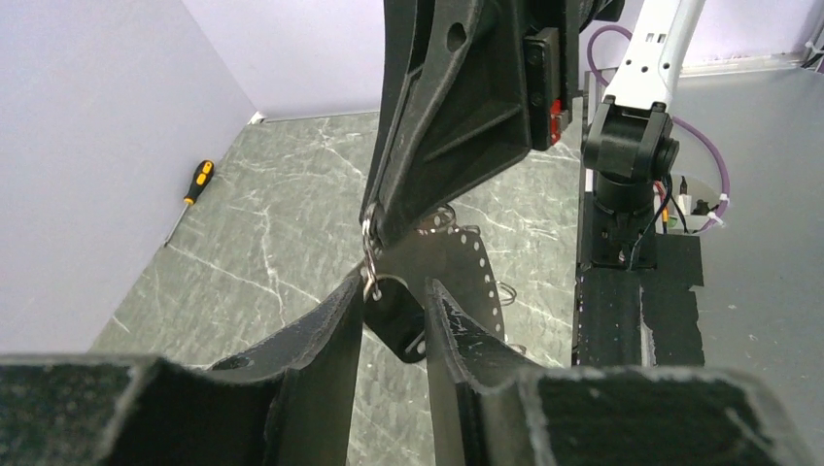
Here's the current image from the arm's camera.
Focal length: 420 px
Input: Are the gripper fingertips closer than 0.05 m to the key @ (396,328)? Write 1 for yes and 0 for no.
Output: 1
